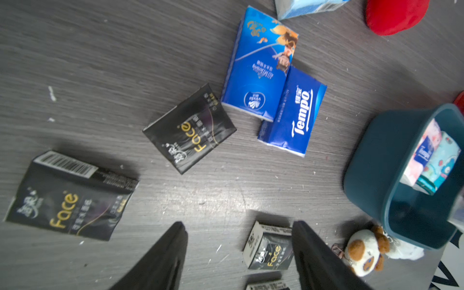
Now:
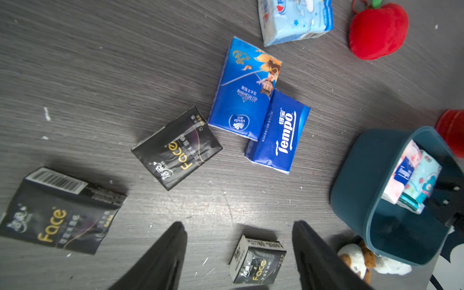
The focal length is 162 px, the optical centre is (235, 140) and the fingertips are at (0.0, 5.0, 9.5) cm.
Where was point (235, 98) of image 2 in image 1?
[251, 74]
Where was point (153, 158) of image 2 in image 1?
[165, 139]
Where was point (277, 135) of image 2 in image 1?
[293, 115]
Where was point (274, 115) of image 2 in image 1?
[290, 94]
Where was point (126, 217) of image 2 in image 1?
[138, 203]
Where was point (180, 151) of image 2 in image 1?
[193, 132]
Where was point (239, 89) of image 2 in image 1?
[255, 64]
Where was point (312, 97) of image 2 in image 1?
[327, 76]
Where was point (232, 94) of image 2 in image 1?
[247, 69]
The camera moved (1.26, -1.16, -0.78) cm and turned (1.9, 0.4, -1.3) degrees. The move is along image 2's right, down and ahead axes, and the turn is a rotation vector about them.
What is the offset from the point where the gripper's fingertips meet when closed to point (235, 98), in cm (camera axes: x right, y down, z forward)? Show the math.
Same point in image 1: (251, 74)
Lens distortion: small
Corrected for the turn = (251, 74) rotated by (-1.9, -0.4, 1.3) degrees = (251, 81)
Parallax in y = 81 − 98 = -17 px
Pixels from centre = 81 − 140 = -59 px
Depth = (focal length × move down − pixels from centre × move ahead) ÷ parallax = (162 × (-1.16) − (-59) × (-0.78)) ÷ (-17) = (-187.92 − 46.02) ÷ (-17) = -233.94 ÷ (-17) = 13.8 cm
Right of the camera ≈ 0.0 cm
Down from the camera ≈ -3.3 cm
From the fingertips = (right, down, depth) − fingertips = (0.0, -3.3, 13.8) − (0.0, 5.0, 9.5) = (0.0, -8.3, 4.3) cm
Is that point where the fingertips would close? no
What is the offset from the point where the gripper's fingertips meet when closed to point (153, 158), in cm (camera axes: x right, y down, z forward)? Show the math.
Same point in image 1: (165, 139)
Lens distortion: small, but non-square pixels can throw off triangulation
Estimated depth ≈ 13.5 cm
Right of the camera = (x − centre x) × depth ÷ focal length = (153 − 235) × 13.5 ÷ 162 = -6.8 cm
Down from the camera = (y − centre y) × depth ÷ focal length = (158 − 140) × 13.5 ÷ 162 = 1.5 cm
From the fingertips = (right, down, depth) − fingertips = (-6.8, 1.5, 13.5) − (0.0, 5.0, 9.5) = (-6.8, -3.5, 4.0) cm
Is that point where the fingertips would close? no
